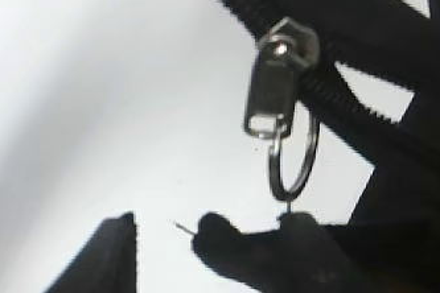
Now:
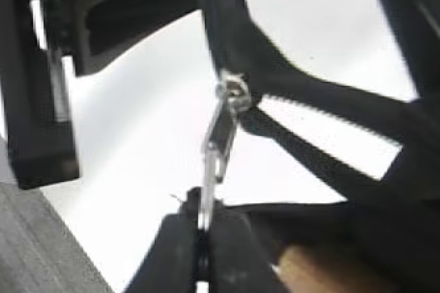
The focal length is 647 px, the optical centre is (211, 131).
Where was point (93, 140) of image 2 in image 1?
[35, 191]
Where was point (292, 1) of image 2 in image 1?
hidden
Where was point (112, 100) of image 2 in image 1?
[55, 145]
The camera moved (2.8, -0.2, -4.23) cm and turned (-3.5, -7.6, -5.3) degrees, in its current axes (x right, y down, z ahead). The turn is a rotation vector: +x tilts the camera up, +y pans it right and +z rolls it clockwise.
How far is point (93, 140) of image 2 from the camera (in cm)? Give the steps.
Match in image 1: (35, 191)
Lens distortion: small
Without the rotation = (35, 191) rotated by (3.5, 7.6, 5.3) degrees = (122, 138)
Shift in x = 122 - 93 = 29 px
Pixels from centre = 122 - 211 = -89 px
Depth = (focal length * move right - pixels from centre * move ahead) / shift = (647 * 2.8 - (-89) * (-4.23)) / 29 = (1811.6 - 376.47) / 29 = 1435.13 / 29 = 49.5 cm
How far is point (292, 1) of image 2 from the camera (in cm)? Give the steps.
Match in image 1: hidden, so can't triangulate
Depth by eye: about 41.8 cm
